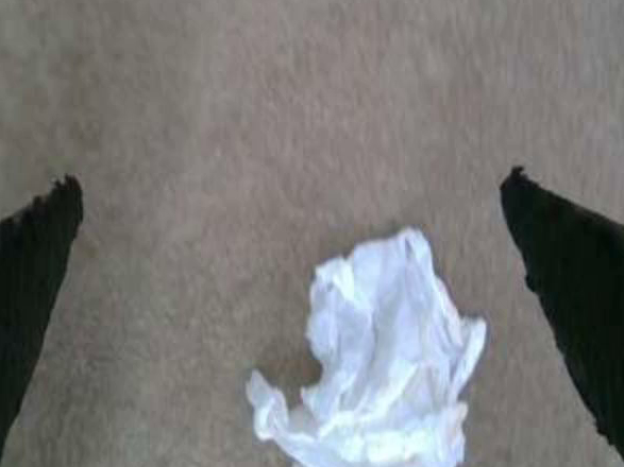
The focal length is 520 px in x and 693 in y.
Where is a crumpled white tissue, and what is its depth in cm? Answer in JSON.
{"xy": [368, 378], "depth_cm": 21.1}
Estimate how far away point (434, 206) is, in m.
0.224
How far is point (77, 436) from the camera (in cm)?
25.7
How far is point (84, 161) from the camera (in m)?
0.264
